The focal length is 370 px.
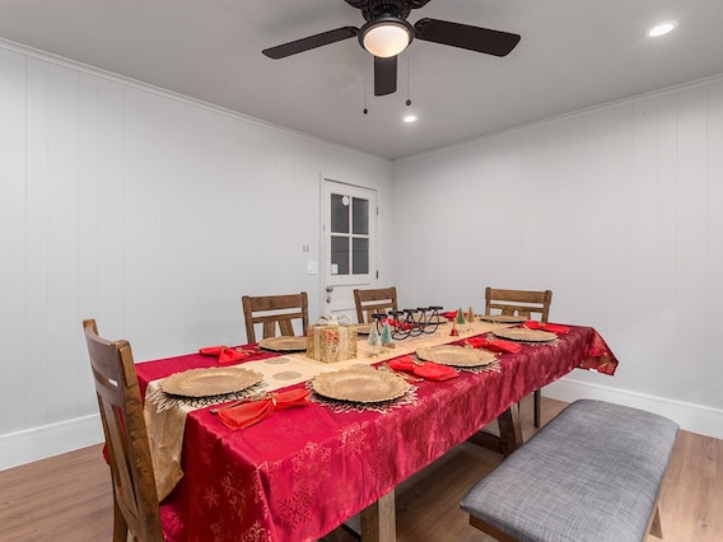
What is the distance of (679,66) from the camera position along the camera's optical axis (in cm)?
256

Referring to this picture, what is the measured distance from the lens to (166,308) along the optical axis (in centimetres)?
274

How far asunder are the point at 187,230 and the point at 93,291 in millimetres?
772

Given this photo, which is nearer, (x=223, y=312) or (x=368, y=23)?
(x=368, y=23)

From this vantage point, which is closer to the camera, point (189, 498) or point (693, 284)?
point (189, 498)

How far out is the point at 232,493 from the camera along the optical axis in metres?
0.82

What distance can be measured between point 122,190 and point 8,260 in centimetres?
79

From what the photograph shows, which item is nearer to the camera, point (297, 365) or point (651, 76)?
point (297, 365)

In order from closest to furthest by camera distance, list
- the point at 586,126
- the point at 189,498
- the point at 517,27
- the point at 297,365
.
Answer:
the point at 189,498, the point at 297,365, the point at 517,27, the point at 586,126

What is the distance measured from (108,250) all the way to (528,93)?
10.7 feet

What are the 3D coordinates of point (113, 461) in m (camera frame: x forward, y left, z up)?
(1.15, 0.79, -0.61)

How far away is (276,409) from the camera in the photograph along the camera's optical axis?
99cm

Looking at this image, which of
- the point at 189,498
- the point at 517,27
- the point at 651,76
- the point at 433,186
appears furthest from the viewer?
the point at 433,186

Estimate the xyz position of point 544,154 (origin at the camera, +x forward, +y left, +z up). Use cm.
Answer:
(347, -165, 106)

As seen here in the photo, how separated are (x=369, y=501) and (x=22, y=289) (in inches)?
96.4

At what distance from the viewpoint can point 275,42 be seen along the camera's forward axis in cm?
217

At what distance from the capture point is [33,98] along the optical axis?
86.3 inches

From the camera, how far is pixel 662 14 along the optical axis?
78.6 inches

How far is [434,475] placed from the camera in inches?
83.9

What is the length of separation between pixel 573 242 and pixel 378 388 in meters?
2.89

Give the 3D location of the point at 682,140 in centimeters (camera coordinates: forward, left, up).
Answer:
(285, -235, 96)

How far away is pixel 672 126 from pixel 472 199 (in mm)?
1591

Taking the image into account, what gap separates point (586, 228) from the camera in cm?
327
